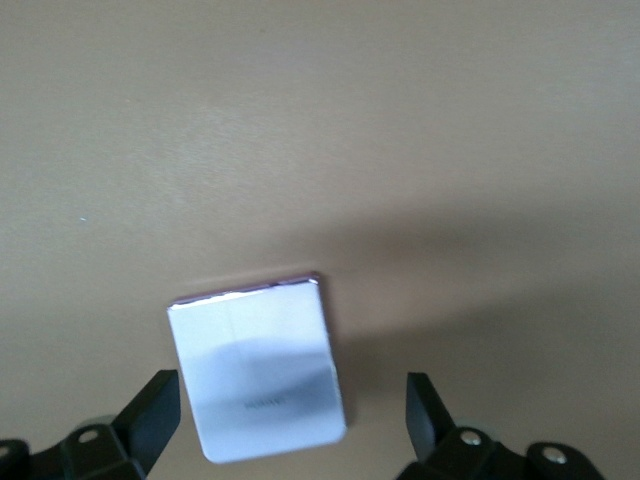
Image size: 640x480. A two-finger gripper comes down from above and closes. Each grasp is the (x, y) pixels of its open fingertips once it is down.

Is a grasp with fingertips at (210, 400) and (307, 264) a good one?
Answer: No

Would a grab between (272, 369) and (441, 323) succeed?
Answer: No

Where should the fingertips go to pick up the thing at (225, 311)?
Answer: [[181, 378], [350, 350]]

